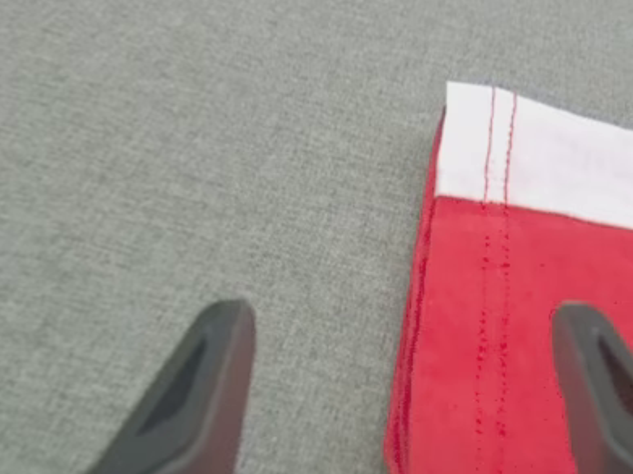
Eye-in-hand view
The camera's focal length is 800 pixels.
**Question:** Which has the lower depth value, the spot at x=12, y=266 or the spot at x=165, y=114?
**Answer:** spot at x=12, y=266

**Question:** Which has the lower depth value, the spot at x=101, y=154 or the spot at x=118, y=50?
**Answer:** spot at x=101, y=154

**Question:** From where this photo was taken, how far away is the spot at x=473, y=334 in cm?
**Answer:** 16.4

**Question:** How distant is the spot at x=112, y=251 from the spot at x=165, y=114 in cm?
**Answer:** 5.3

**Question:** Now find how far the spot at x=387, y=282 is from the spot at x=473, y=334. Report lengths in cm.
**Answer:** 2.5

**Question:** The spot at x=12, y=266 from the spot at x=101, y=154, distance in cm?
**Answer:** 4.0

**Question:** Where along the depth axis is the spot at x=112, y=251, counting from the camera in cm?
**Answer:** 18.2

